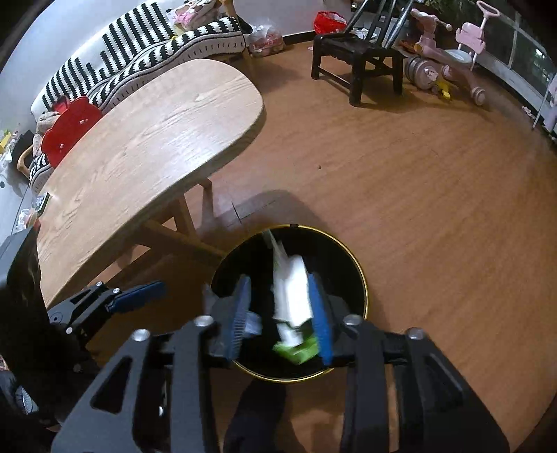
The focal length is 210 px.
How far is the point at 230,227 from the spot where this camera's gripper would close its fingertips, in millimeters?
567

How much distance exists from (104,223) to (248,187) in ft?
1.882

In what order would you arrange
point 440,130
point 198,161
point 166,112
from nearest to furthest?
point 198,161 → point 166,112 → point 440,130

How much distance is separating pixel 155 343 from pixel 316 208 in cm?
61.7

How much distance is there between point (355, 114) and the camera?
81.3 centimetres

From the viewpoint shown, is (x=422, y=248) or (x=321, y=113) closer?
(x=422, y=248)

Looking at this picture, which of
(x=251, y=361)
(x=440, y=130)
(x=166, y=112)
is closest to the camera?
(x=166, y=112)

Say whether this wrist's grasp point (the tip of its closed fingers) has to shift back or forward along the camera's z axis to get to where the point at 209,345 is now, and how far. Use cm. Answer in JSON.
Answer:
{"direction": "back", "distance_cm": 6.3}

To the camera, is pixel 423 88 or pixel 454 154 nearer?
pixel 454 154

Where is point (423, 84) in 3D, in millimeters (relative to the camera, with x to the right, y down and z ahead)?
(845, -844, 813)

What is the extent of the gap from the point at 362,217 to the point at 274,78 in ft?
3.523

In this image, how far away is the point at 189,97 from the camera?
0.266 m

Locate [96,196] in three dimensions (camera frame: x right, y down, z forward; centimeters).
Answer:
(-24.7, -4.4, 20.8)

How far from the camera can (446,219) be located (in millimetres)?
544

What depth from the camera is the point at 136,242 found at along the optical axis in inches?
10.94

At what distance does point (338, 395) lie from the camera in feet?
1.335

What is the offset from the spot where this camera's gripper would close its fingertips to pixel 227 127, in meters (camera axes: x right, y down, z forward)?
(-0.054, -0.142, 0.070)

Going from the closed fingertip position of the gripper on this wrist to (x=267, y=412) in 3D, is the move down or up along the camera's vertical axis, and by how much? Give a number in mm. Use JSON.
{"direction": "down", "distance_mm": 362}

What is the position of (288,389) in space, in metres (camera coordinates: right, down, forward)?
(0.024, 0.411, 0.436)

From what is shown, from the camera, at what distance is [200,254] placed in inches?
16.38

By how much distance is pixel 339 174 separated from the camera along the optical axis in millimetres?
686

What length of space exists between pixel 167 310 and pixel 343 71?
60.94 inches

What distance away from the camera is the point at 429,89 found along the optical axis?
85.0cm

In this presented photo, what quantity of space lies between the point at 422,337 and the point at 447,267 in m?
0.619

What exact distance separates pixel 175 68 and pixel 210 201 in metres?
0.473

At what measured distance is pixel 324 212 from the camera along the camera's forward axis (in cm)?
63.7
